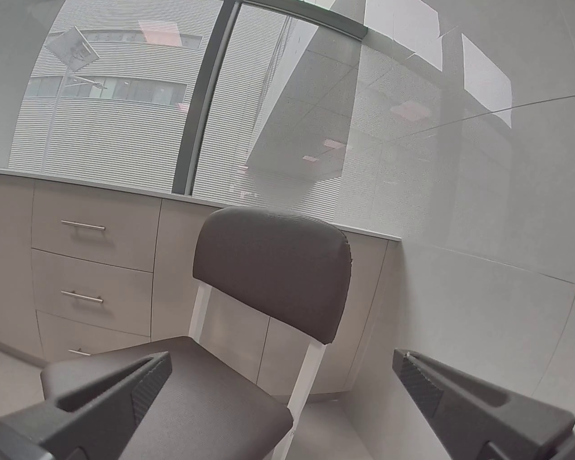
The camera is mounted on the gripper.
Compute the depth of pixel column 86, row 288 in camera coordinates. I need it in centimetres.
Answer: 56.7
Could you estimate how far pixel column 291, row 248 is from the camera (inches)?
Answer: 16.5
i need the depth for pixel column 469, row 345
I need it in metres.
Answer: 0.460
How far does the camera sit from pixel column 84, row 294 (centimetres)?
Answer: 56.7
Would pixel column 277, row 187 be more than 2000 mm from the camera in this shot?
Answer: Nope
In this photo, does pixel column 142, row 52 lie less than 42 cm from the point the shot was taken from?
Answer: Nope
